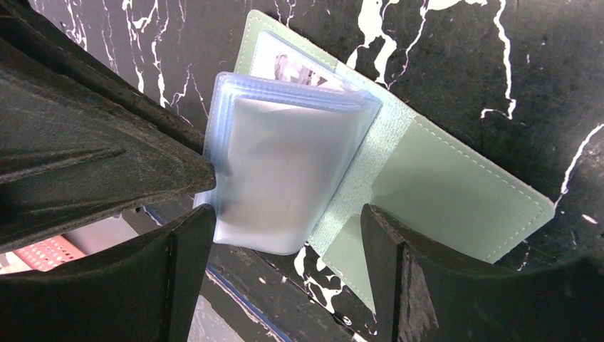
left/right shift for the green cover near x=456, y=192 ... right by 7 cm
